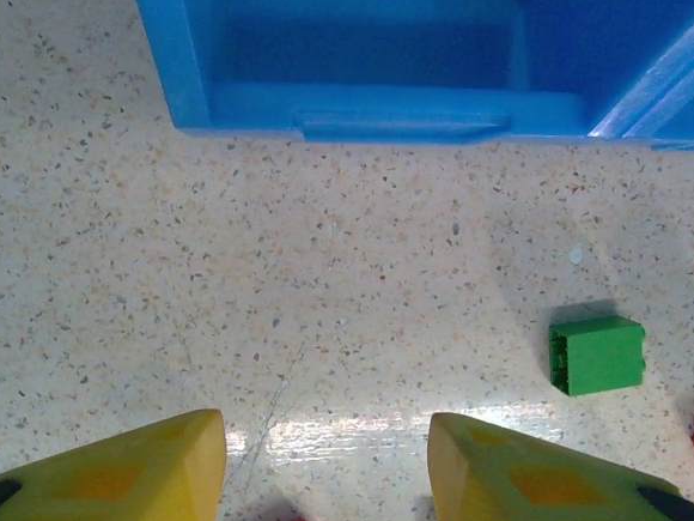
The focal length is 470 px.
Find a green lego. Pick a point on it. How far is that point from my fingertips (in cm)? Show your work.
Where the fingertips would meet: pixel (325, 436), depth ≈ 9.3 cm
Green lego: pixel (595, 355), depth ≈ 22.0 cm
Forward = object depth − fingertip depth = 22.0 − 9.3 = 12.7 cm
Right of the fingertips ≈ 13.0 cm
Down from the fingertips ≈ 0.8 cm
Straight-line distance = √(forward² + right² + down²) = √(12.7² + 13.0² + 0.8²) = 18.2 cm
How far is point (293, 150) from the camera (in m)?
0.207
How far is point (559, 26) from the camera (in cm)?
18.0
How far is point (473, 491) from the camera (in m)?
0.067
